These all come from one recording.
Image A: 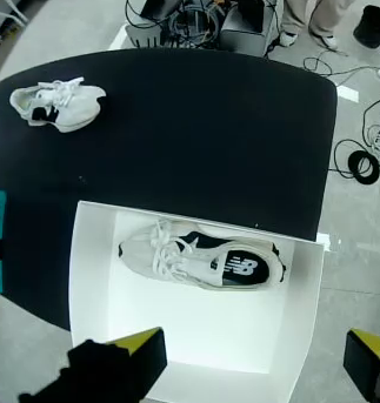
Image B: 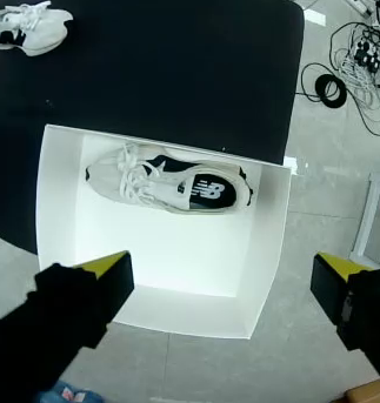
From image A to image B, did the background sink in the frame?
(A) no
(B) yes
A
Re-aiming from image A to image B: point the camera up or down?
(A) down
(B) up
A
